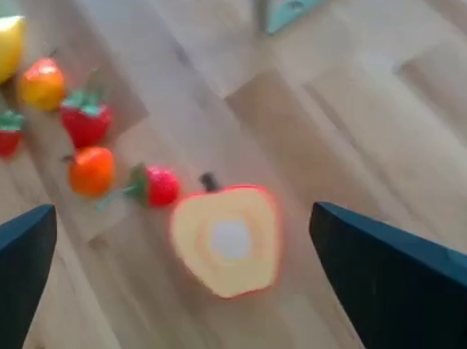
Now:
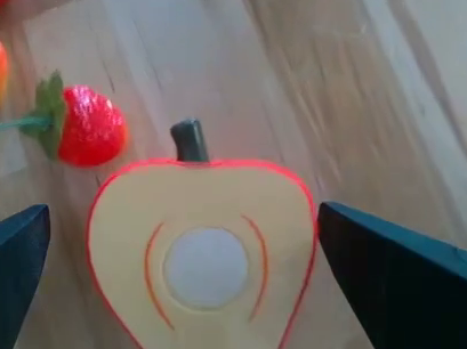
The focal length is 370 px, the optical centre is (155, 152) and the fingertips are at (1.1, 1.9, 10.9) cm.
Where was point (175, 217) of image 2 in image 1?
[209, 219]
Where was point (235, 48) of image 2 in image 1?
[227, 131]
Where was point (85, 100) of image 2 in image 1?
[156, 173]
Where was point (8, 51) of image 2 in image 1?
[113, 157]
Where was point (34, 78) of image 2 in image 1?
[126, 167]
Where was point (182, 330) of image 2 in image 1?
[223, 273]
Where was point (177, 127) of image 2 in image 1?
[201, 176]
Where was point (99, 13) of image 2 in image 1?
[153, 127]
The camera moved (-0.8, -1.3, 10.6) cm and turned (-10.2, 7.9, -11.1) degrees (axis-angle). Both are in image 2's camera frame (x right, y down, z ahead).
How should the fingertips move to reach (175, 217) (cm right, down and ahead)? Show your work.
Same point in image 1: (209, 219)
Lens distortion: small
With the camera's turn undone = (209, 219) rotated by (10.2, -7.9, 11.1) degrees = (150, 156)
Parallax in y = 156 - 217 = -61 px
Pixels from centre = 156 - 152 = 4 px
Depth = (focal length × move down - pixels from centre × move ahead) / parallax = (370 × (-1.3) - 4 × 10.6) / (-61) = (-481 - 42.4) / (-61) = -523.4 / (-61) = 8.6 cm
Right of the camera = (x - centre x) × depth / focal length = (175 - 155) × 8.6 / 370 = 0.5 cm
Down from the camera = (y - centre y) × depth / focal length = (217 - 152) × 8.6 / 370 = 1.5 cm
From the fingertips = (right, down, depth) - fingertips = (0.5, 1.5, 8.6) - (1.1, 1.9, 10.9) = (-0.6, -0.4, -2.3) cm
If I closed now, would that point be between the fingertips? maybe
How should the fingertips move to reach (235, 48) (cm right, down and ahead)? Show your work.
Same point in image 1: (227, 131)
Lens distortion: small
With the camera's turn undone = (227, 131) rotated by (10.2, -7.9, 11.1) degrees = (185, 74)
Parallax in x = 185 - 235 = -50 px
Pixels from centre = 185 - 155 = 30 px
Depth = (focal length × move right - pixels from centre × move ahead) / parallax = (370 × (-0.8) - 30 × 10.6) / (-50) = (-296 - 318) / (-50) = -614 / (-50) = 12.3 cm
Right of the camera = (x - centre x) × depth / focal length = (235 - 155) × 12.3 / 370 = 2.7 cm
Down from the camera = (y - centre y) × depth / focal length = (48 - 152) × 12.3 / 370 = -3.5 cm
From the fingertips = (right, down, depth) - fingertips = (2.7, -3.5, 12.3) - (1.1, 1.9, 10.9) = (1.6, -5.4, 1.4) cm
If I closed now, would that point be between the fingertips? no
